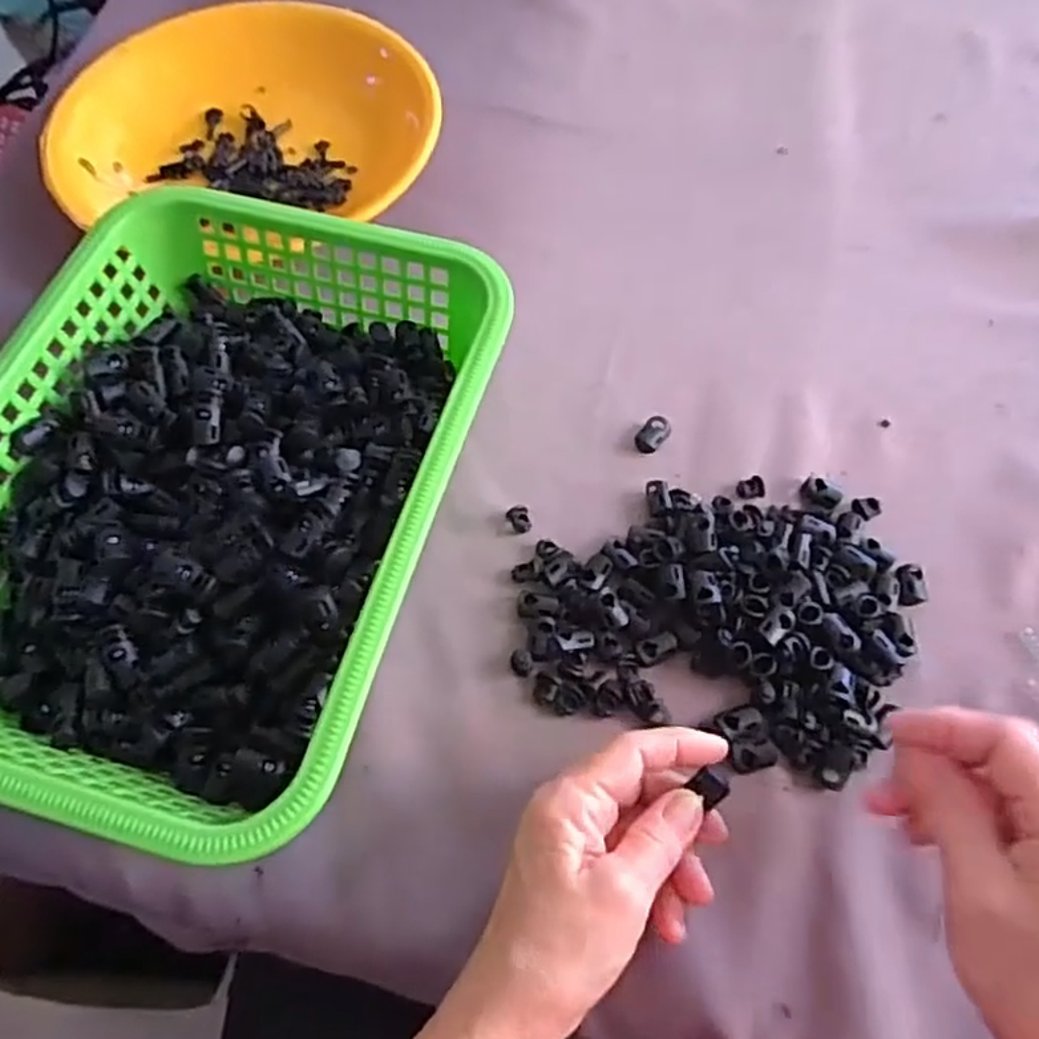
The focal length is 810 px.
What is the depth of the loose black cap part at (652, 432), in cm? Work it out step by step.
Edges: (666, 418), (638, 452)
Physical span ≈ 2.4 cm
Span in pixels = sqrt((666 - 638)^2 + (452 - 418)^2) = 44 px
Depth = focal length * physical span / span in pixels = 810 * 2.4 / 44 = 44.2 cm
